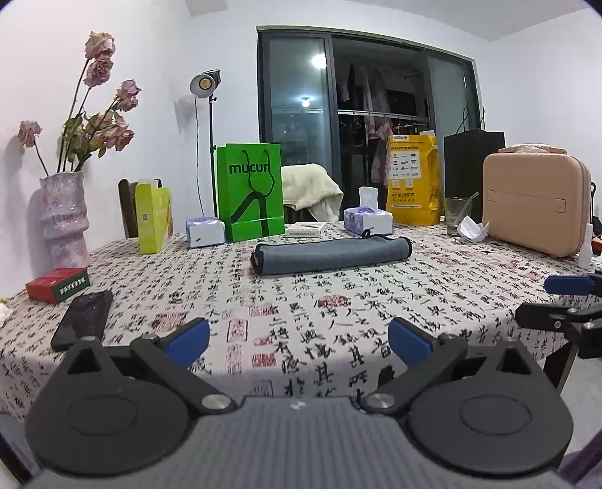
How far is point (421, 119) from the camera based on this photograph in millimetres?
2990

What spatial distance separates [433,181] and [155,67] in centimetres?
155.8

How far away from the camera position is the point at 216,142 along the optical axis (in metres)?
1.949

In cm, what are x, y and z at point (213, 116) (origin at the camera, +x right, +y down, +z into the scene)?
(-65.7, -103.1, 190.1)

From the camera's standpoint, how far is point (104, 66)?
380mm

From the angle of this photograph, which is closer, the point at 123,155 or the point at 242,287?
the point at 242,287

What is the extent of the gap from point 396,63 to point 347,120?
3.439 feet

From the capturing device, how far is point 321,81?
2160 millimetres

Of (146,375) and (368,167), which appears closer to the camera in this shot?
(146,375)

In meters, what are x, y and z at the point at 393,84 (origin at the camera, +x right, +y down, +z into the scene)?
(1.318, -2.350, 3.294)

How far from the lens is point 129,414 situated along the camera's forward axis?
0.047m

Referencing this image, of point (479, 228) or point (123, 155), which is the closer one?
point (479, 228)

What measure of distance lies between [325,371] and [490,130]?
327.5 cm

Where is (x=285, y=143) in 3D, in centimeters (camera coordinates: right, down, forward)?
(-12.2, -91.7, 228.4)

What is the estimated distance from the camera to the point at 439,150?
2.409 metres

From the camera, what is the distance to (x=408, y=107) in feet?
11.080

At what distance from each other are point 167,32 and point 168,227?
4.967 feet

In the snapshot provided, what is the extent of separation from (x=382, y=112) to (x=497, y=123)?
1464mm

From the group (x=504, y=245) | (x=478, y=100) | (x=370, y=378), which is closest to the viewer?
(x=370, y=378)

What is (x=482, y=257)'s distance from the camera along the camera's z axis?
501 millimetres

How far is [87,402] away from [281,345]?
0.742 ft

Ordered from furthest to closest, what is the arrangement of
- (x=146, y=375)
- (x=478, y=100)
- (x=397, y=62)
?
(x=397, y=62) > (x=478, y=100) > (x=146, y=375)

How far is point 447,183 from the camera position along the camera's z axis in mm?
909
